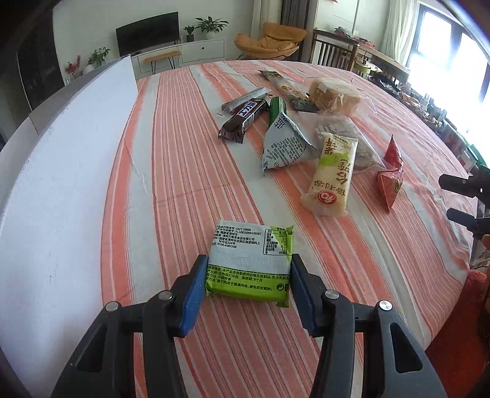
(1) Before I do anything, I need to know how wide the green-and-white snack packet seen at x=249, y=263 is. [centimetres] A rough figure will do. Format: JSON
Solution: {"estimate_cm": 5}
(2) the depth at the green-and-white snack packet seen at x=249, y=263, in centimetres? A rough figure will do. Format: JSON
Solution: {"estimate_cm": 11}
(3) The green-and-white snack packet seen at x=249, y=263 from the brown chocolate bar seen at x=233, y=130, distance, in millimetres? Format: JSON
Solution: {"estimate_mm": 147}
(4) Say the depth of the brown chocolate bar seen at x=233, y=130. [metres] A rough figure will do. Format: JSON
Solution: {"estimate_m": 0.19}
